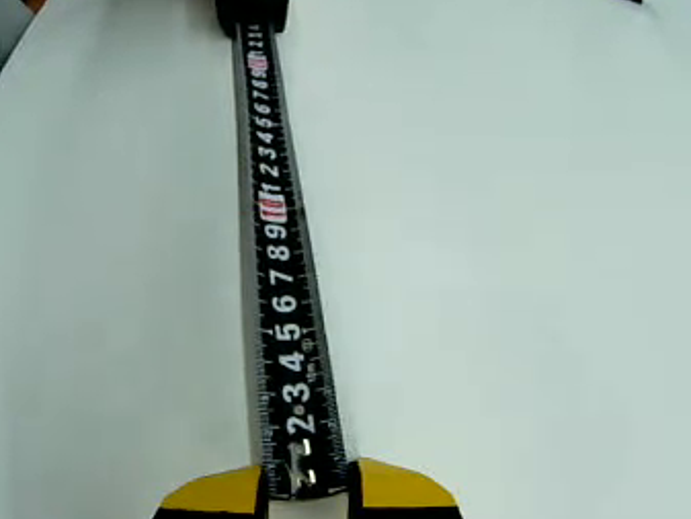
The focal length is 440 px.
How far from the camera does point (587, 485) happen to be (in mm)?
130

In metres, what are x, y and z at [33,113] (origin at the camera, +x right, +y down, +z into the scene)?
(-0.184, -0.087, 0.199)

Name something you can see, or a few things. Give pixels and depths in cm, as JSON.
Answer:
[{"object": "blade", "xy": [275, 284], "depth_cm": 14.9}]

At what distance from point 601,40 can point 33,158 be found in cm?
41.1

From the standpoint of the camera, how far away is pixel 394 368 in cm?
14.9

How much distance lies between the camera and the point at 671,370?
0.15 metres

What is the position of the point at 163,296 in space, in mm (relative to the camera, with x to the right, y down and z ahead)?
(-69, 14, 154)

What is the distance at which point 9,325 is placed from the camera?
0.14 meters

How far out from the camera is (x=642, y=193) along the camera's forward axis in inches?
7.89

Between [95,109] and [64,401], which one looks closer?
[64,401]

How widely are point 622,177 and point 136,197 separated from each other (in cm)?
24.9

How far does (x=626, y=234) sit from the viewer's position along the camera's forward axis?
186mm

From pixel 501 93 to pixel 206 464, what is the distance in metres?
0.23

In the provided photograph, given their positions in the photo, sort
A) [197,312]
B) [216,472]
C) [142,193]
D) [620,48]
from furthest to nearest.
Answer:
1. [620,48]
2. [142,193]
3. [197,312]
4. [216,472]

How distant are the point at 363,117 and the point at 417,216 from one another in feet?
0.20

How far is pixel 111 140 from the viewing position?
190mm

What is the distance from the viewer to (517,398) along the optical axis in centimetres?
14.6

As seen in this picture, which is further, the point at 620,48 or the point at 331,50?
the point at 620,48
